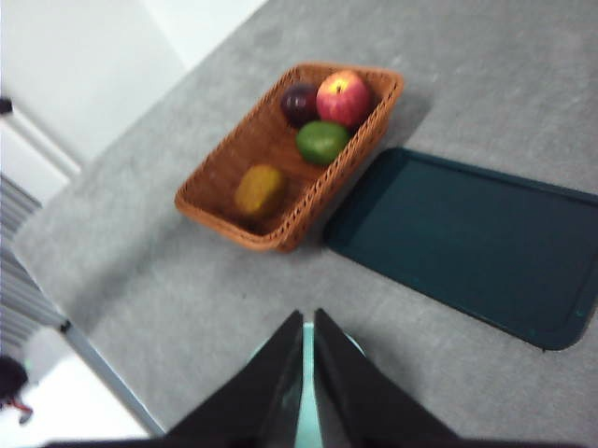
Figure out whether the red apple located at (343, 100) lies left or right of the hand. right
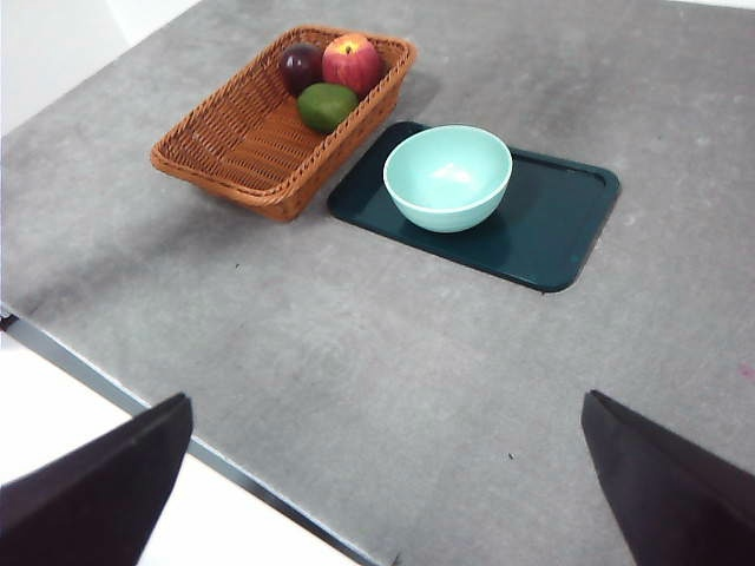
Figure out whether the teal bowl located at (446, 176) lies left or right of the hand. right
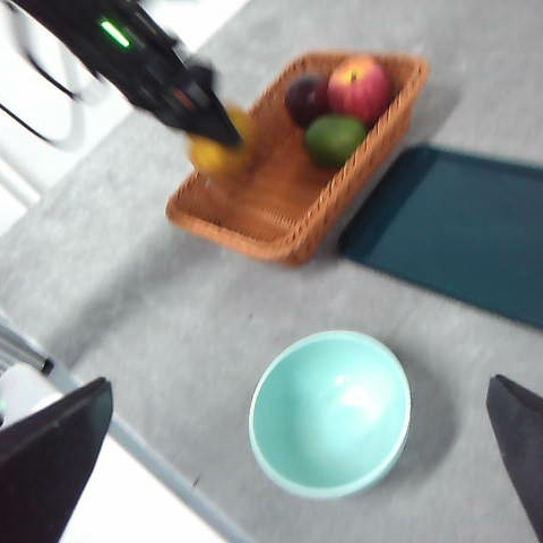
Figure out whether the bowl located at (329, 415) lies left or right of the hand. right
